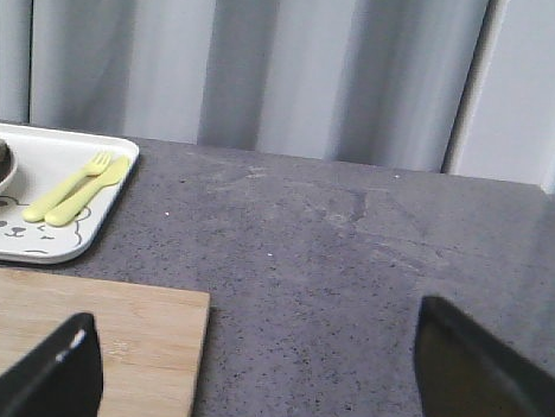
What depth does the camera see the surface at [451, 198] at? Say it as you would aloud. seventy-one centimetres
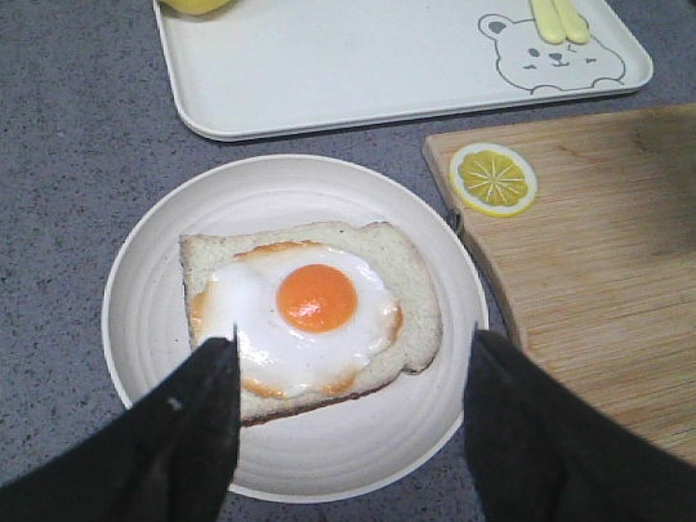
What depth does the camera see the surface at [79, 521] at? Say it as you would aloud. seven centimetres
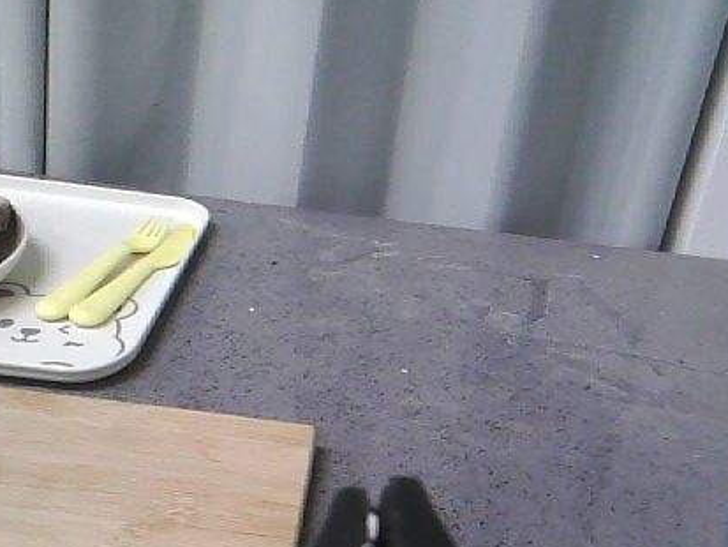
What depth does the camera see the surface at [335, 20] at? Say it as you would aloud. seventy-one centimetres
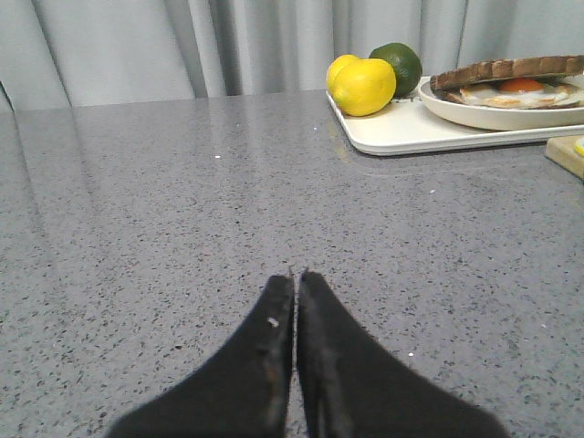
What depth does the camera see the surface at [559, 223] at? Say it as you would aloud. twenty-nine centimetres
